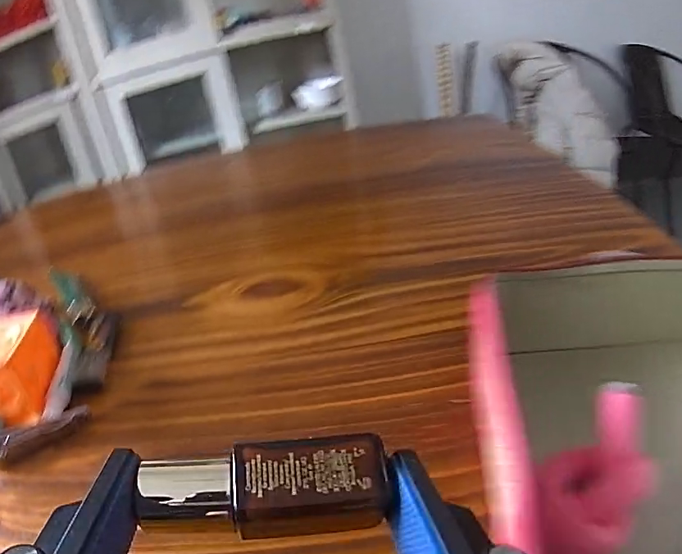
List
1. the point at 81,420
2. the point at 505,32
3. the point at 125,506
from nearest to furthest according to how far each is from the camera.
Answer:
1. the point at 125,506
2. the point at 81,420
3. the point at 505,32

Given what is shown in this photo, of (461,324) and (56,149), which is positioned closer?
(461,324)

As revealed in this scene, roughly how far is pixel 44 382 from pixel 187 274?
164 mm

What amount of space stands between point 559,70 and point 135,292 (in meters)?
1.702

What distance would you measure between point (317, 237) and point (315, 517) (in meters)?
0.347

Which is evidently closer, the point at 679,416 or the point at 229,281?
the point at 679,416

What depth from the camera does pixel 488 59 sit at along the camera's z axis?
1858mm

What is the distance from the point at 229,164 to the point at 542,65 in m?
1.430

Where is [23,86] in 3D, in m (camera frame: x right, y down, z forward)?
(-1.221, -0.806, 1.630)

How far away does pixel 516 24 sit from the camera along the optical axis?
1860 millimetres

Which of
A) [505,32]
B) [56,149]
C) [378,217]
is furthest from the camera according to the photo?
[505,32]

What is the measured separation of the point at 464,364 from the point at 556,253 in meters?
0.149

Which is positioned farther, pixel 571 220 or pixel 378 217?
pixel 378 217

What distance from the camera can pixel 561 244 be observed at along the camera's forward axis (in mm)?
373

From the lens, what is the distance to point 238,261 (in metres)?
0.417

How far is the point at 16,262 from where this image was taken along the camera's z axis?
0.521 meters

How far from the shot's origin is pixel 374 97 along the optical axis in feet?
6.412

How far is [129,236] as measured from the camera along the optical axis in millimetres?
515

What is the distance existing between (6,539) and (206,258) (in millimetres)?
288

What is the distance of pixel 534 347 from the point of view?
0.864 ft

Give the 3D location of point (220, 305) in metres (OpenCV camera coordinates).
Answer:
(-0.086, 0.020, 0.358)

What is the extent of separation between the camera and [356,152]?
2.090ft

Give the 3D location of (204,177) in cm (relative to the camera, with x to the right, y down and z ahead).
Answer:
(-17.8, -13.5, 65.0)
